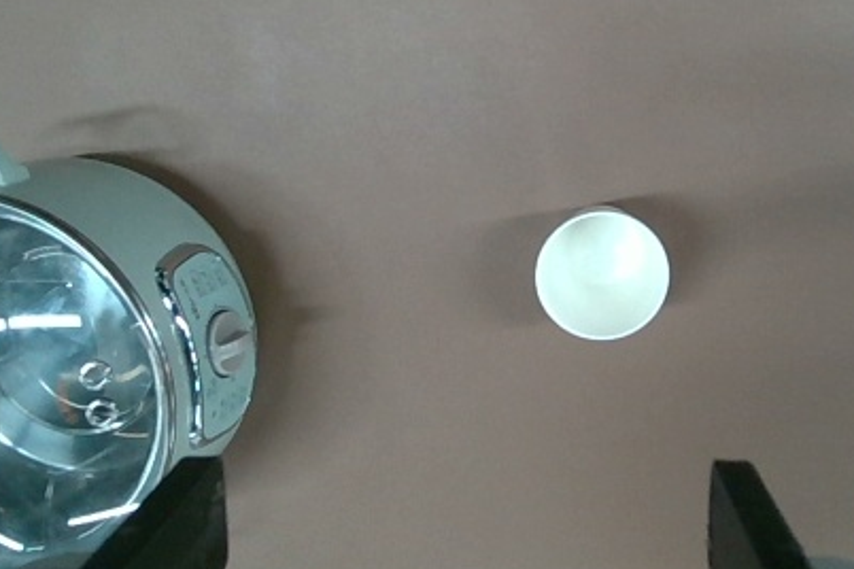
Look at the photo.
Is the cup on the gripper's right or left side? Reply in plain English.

Right, I think.

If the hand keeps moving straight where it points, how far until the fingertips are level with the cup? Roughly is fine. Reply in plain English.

387 millimetres.

